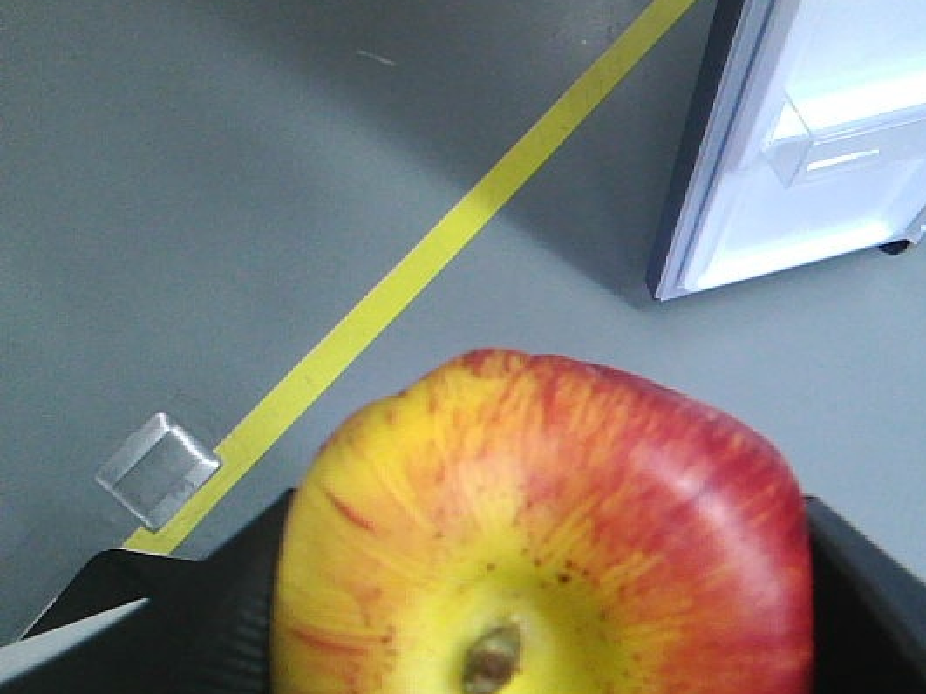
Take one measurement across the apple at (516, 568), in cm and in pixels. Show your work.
True size ≈ 6.1 cm
Edges: (278, 568), (810, 568)
Apparent size = 810 - 278 = 532 px
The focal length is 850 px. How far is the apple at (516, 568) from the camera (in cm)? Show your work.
Depth = focal length · true size / apparent size = 850 · 6.1 / 532 = 9.7 cm
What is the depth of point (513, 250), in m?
1.260
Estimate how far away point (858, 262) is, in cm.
126.1
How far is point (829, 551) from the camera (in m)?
0.098
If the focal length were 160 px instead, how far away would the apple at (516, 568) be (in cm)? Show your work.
Depth = focal length · true size / apparent size = 160 · 6.1 / 532 = 1.8 cm
